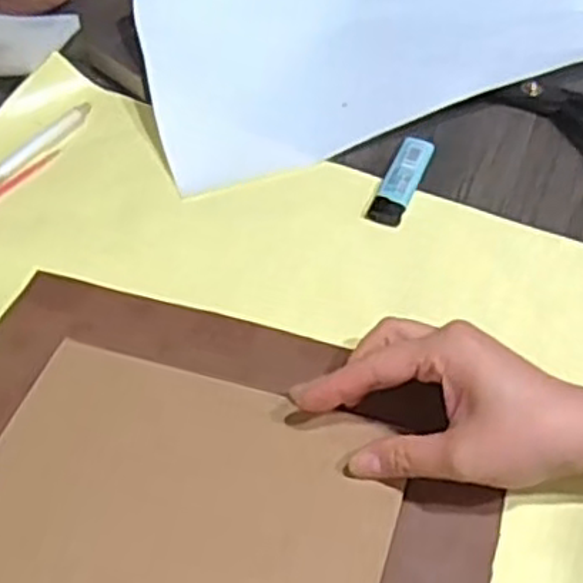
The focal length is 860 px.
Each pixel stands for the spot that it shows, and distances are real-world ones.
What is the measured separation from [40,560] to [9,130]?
0.996ft

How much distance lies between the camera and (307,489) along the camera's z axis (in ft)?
1.498

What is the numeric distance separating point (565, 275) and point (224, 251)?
0.729ft

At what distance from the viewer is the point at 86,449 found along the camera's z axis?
479 millimetres

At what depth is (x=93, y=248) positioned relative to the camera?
1.847ft

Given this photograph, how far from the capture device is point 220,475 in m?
0.464

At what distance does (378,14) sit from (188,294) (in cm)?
31.1

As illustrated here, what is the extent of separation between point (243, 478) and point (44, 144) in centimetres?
28.9

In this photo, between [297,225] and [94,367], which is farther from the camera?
[297,225]

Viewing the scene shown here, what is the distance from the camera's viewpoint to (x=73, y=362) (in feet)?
1.669

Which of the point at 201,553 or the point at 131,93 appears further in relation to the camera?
the point at 131,93

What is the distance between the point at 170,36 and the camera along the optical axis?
0.624 m

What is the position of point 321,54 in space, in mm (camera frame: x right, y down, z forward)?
(24, -187, 666)

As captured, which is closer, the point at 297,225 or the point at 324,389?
the point at 324,389

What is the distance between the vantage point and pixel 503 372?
42.2 centimetres

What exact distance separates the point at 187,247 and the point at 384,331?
6.04 inches

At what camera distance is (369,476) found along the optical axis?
454 mm

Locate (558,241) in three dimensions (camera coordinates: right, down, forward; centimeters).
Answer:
(17.5, -3.2, 55.0)

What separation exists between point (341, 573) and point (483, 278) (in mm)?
220

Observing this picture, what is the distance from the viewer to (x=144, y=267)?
559 millimetres

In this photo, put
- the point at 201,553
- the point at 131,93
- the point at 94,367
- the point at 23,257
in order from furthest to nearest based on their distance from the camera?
1. the point at 131,93
2. the point at 23,257
3. the point at 94,367
4. the point at 201,553

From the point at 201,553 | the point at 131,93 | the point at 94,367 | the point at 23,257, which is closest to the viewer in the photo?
the point at 201,553

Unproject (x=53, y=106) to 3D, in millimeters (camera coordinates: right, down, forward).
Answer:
(-168, -134, 630)
